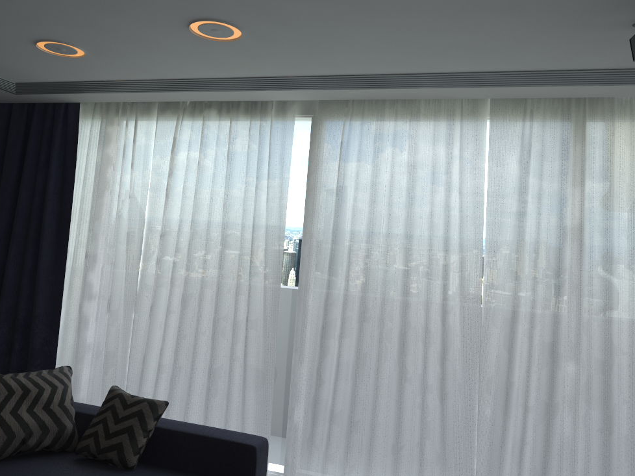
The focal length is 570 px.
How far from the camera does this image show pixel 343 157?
145 inches

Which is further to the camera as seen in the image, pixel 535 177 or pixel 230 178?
pixel 230 178

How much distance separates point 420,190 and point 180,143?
178 centimetres

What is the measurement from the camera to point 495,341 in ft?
11.3

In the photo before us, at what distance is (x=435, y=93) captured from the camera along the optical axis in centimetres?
340

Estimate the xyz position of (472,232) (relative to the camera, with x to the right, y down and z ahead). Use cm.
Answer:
(94, -3, 348)

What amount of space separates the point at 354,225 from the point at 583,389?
1.60m

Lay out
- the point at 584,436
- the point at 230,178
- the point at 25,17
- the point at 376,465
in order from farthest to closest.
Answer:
the point at 230,178 > the point at 376,465 > the point at 584,436 > the point at 25,17

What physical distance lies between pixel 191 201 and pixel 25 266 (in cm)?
142

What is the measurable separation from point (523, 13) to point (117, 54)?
214 centimetres

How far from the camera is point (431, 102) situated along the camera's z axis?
360 cm

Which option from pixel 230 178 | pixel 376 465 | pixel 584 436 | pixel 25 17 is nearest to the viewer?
pixel 25 17

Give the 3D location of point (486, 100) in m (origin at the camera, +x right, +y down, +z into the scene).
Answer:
(1.05, -0.85, 3.49)

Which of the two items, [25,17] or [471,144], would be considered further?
[471,144]

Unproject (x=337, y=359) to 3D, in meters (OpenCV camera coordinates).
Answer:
(0.13, 0.75, 3.67)

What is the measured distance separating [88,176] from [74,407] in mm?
1729

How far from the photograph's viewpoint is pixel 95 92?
398 cm

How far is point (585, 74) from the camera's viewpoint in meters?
2.84

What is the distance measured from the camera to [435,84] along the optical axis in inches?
126

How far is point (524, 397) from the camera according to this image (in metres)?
3.33

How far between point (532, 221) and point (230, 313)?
2074 mm

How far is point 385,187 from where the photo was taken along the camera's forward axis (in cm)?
367

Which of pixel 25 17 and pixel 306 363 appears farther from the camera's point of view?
pixel 306 363
